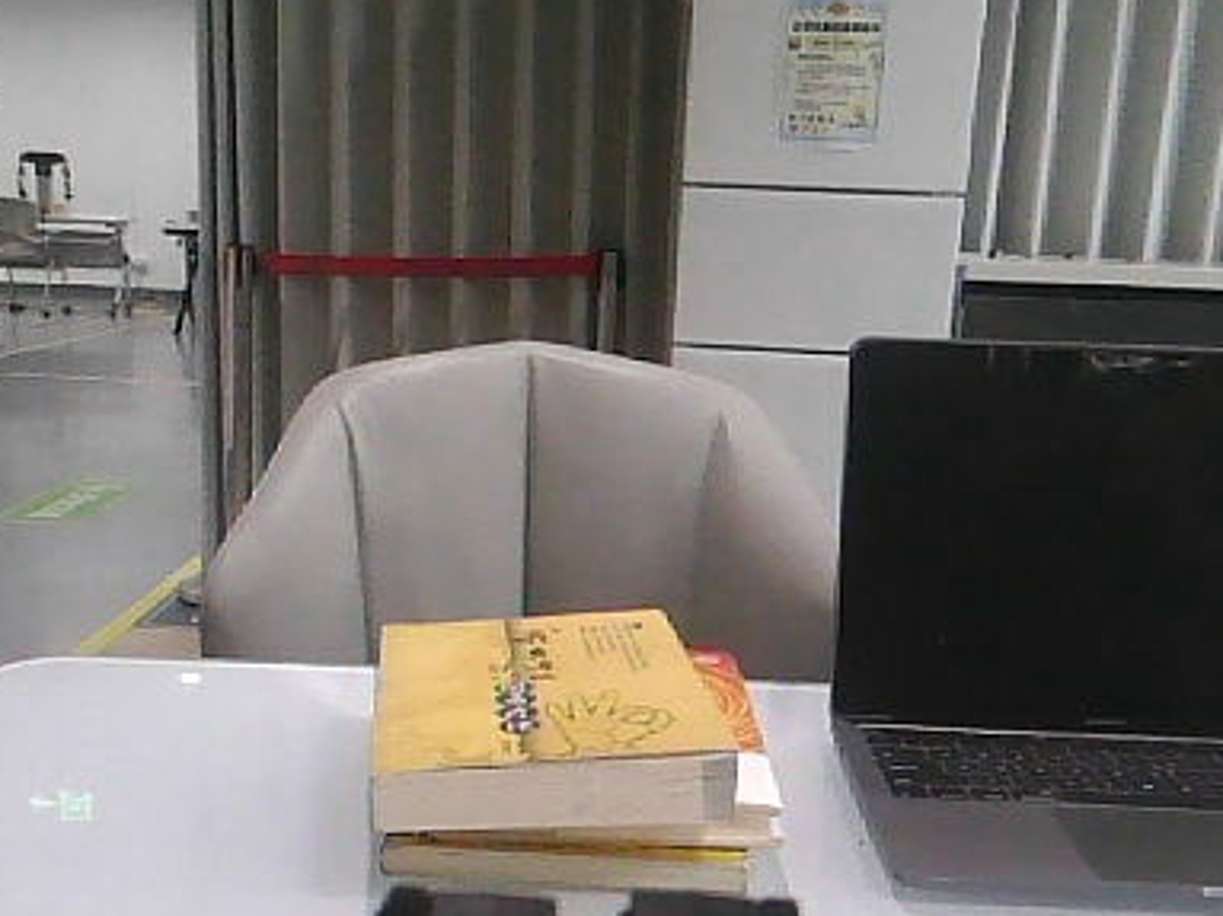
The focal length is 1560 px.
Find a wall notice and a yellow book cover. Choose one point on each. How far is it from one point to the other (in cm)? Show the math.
Wall notice: pixel (835, 71), depth ≈ 302.2 cm
Yellow book cover: pixel (544, 694), depth ≈ 68.9 cm
Difference in the image plane ≈ 123.1 cm
Depth difference = 302.2 − 68.9 = 233.3 cm
Straight-line distance = √(difference in the image plane² + depth difference²) = √(123.1² + 233.3²) = 263.8 cm
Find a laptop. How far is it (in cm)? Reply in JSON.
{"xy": [1154, 630], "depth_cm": 83.5}
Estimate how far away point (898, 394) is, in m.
0.817
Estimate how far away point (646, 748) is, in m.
0.620
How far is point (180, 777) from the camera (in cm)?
75.8
